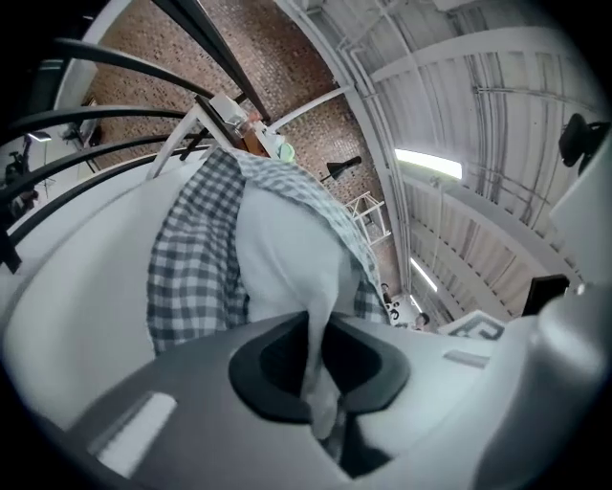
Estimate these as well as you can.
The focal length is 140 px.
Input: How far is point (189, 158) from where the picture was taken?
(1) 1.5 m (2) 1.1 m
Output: (2) 1.1 m
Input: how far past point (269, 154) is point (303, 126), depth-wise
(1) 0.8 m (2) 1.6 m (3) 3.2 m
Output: (2) 1.6 m
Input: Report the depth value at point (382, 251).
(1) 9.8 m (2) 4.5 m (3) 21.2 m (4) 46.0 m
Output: (2) 4.5 m
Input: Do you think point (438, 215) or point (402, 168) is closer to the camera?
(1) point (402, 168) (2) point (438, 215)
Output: (2) point (438, 215)
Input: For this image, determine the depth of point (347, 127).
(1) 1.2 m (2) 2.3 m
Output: (2) 2.3 m
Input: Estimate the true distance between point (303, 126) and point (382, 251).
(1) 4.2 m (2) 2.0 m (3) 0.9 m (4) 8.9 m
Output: (1) 4.2 m
